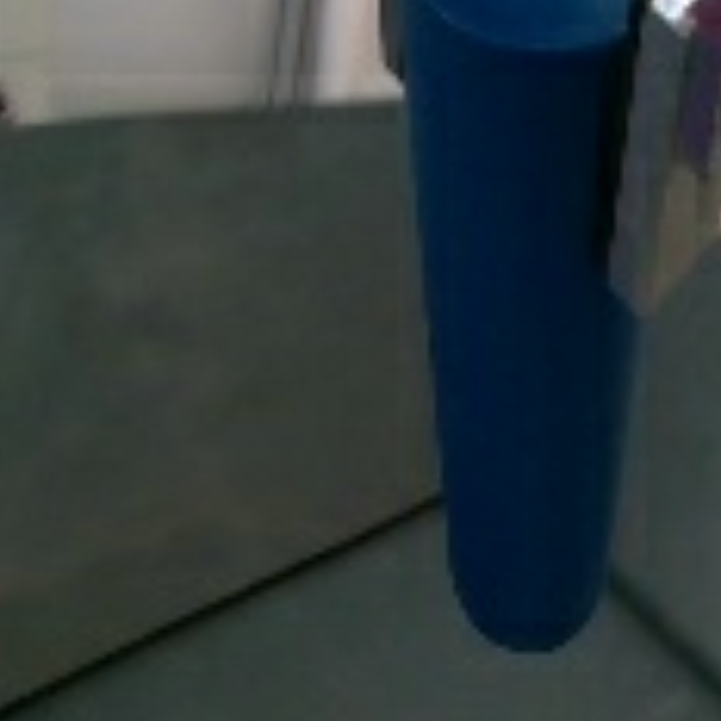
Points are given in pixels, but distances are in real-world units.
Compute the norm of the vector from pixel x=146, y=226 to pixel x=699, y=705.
0.380 meters
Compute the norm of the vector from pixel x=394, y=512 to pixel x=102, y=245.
0.217 meters
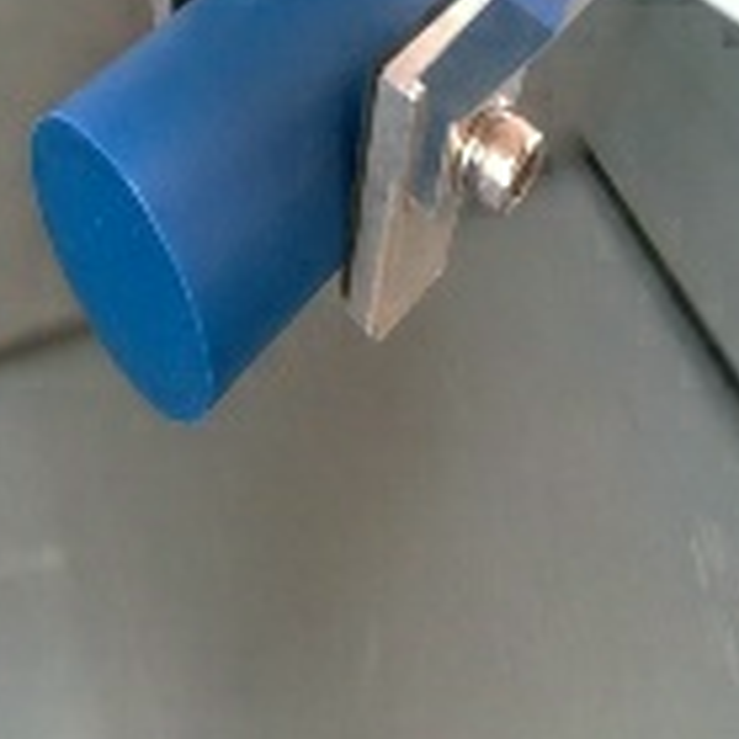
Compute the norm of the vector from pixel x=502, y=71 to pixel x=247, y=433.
0.217 meters
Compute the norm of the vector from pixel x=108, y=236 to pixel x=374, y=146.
0.040 meters
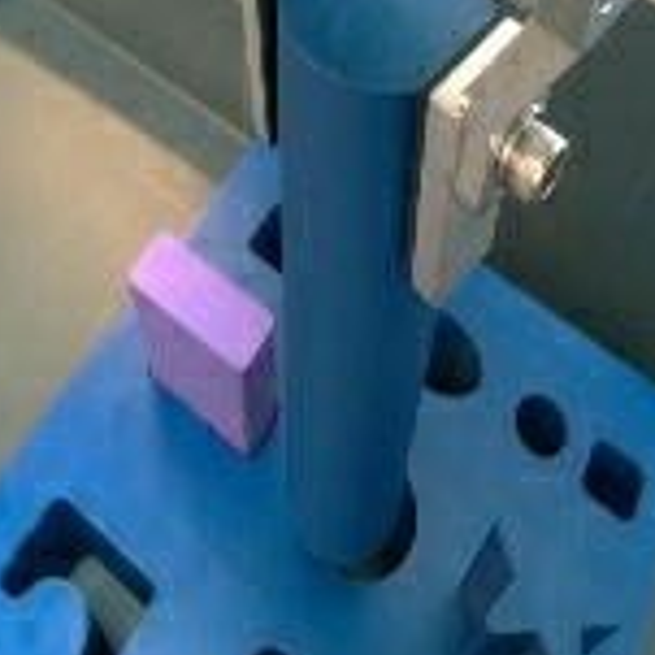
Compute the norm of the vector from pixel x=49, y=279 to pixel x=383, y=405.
0.250 meters
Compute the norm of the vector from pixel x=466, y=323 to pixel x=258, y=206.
0.107 meters
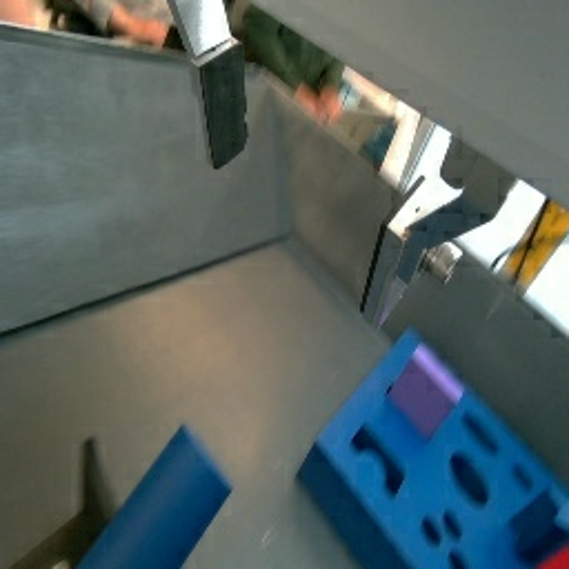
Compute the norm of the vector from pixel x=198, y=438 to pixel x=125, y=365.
0.092 meters
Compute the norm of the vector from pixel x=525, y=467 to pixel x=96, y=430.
0.450 meters
